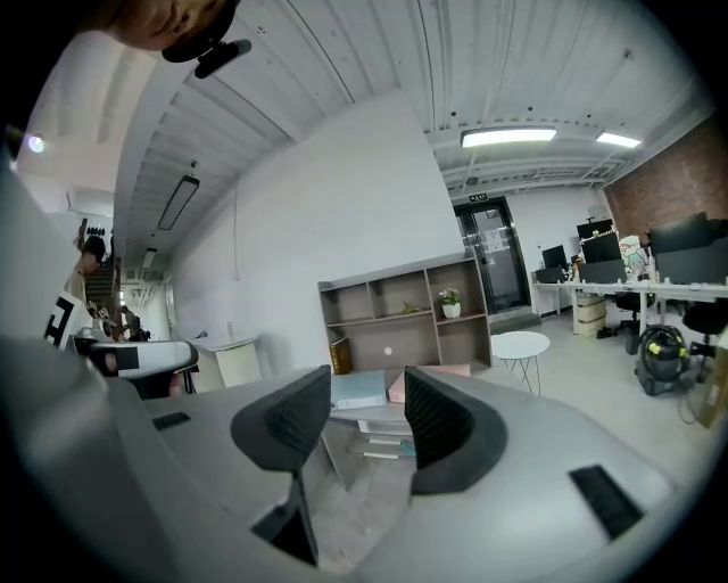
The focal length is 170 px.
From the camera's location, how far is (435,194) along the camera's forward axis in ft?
3.012

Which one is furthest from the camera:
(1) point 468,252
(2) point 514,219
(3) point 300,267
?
(2) point 514,219

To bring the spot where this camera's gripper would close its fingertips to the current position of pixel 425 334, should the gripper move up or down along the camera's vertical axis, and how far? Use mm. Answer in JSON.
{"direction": "down", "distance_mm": 229}

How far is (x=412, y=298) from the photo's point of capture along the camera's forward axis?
95.8cm

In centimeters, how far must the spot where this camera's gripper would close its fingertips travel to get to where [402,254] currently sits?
92.9

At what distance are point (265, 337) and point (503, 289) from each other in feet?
13.589

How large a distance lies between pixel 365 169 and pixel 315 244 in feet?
2.072

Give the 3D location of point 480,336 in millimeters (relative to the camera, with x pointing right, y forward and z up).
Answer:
(612, 828, -284)

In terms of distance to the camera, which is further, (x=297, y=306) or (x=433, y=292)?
(x=297, y=306)

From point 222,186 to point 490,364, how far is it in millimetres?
3185

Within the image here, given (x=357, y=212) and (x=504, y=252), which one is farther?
(x=504, y=252)

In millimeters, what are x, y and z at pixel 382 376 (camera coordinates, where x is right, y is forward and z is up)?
(68, 794, -455)

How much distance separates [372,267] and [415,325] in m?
0.429

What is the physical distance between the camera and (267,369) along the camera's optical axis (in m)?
1.353

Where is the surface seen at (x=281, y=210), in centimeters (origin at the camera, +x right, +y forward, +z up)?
(-73.6, 128.7, 62.9)

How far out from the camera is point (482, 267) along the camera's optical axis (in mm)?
3222

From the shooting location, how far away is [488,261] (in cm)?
318.4

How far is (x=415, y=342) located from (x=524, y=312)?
3524 millimetres

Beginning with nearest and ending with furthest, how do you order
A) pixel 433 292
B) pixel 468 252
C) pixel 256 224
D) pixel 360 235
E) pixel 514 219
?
pixel 468 252 → pixel 433 292 → pixel 360 235 → pixel 256 224 → pixel 514 219

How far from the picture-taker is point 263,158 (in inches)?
55.87

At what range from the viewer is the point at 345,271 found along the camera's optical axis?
1095 mm

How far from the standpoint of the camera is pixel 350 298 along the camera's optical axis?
42.54 inches

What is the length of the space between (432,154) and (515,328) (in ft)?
11.432

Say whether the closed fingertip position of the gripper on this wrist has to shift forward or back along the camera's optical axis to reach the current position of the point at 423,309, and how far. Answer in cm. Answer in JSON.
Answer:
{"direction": "forward", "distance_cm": 77.0}

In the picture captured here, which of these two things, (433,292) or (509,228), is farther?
(509,228)

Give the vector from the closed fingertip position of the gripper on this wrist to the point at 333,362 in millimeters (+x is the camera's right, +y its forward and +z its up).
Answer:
(-197, 828, -398)

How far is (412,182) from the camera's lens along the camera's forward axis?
95.8cm
